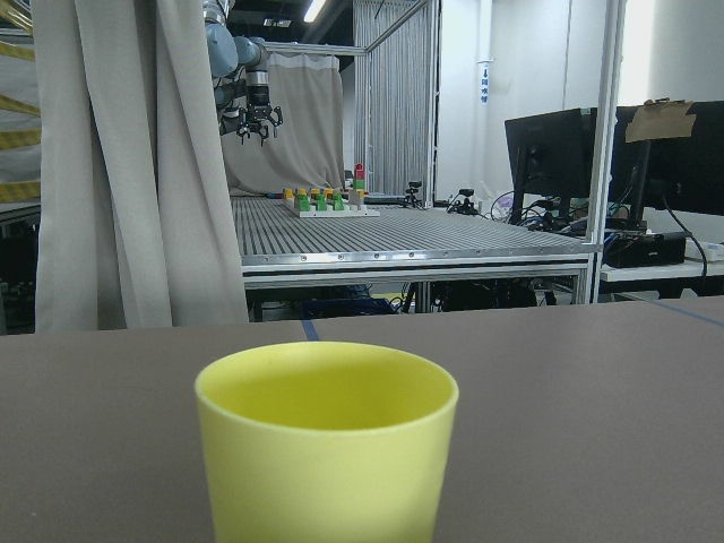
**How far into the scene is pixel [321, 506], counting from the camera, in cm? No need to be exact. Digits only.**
12

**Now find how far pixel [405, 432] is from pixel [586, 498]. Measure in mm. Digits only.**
167

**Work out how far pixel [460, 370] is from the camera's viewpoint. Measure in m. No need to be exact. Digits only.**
0.40

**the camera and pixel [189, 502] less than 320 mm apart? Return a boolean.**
true

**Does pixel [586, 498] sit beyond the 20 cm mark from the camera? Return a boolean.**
true

